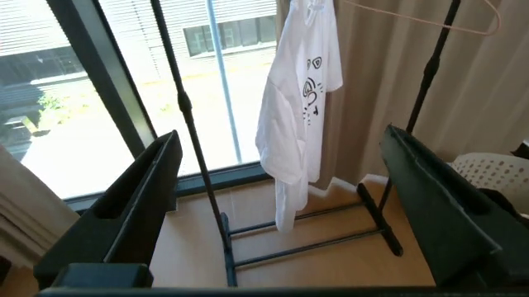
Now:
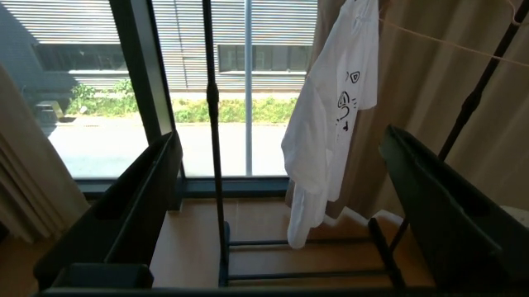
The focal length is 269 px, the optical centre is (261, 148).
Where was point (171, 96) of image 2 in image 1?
[141, 94]
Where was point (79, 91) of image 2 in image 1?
[47, 101]
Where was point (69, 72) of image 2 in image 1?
[31, 82]
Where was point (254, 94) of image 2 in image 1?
[229, 75]
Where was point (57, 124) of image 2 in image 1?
[32, 139]
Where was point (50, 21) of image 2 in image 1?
out of view
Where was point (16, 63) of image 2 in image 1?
out of view
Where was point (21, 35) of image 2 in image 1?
out of view
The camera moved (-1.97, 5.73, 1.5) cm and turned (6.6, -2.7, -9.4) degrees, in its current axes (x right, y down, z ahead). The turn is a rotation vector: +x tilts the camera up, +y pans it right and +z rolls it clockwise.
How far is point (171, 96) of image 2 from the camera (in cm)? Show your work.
Match in image 1: (141, 94)
Lens distortion: small
Without the rotation = (141, 94) rotated by (-6.6, 2.7, 9.4) degrees = (166, 109)
Disparity in y = 109 - 96 = 13 px
Pixels from centre = 109 - 148 = -39 px
Depth = (focal length * move down - pixels from centre * move ahead) / disparity = (269 * 5.73 - (-39) * 1.5) / 13 = (1541.37 - (-58.5)) / 13 = 1599.87 / 13 = 123.1 cm
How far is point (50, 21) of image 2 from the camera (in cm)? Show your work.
Match in image 1: out of view, so can't triangulate
Depth ~ 101.7 cm
